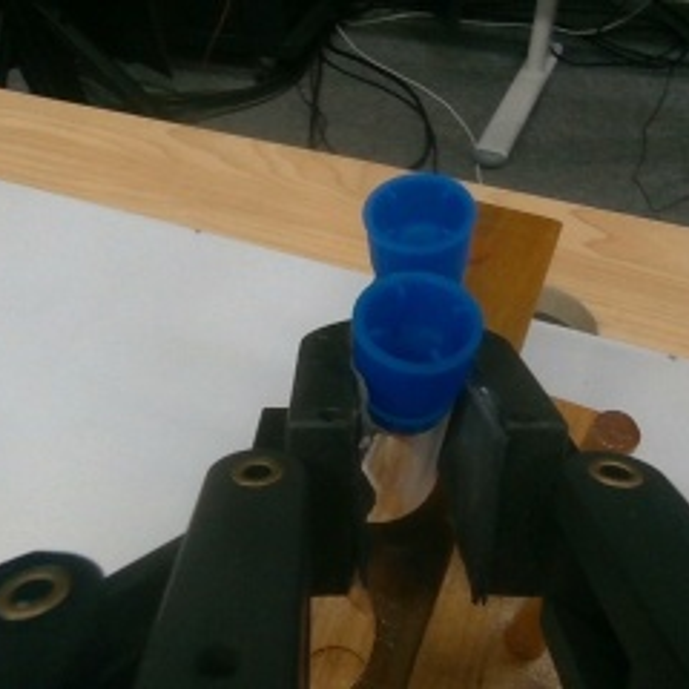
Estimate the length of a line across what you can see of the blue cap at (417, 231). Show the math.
Real size ≈ 1.3 cm
Edge pixels: (415, 271), (422, 173)
Apparent size = √((422 - 415)² + (271 - 173)²) = 98 px
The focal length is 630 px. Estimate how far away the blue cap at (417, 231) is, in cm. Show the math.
Depth = focal length · real size / apparent size = 630 · 1.3 / 98 = 8.4 cm
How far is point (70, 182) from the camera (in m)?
0.345
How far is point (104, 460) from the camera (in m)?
0.213
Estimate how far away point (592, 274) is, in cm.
27.7
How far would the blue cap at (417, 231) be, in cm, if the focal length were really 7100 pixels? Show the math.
Depth = focal length · real size / apparent size = 7100 · 1.3 / 98 = 94.2 cm
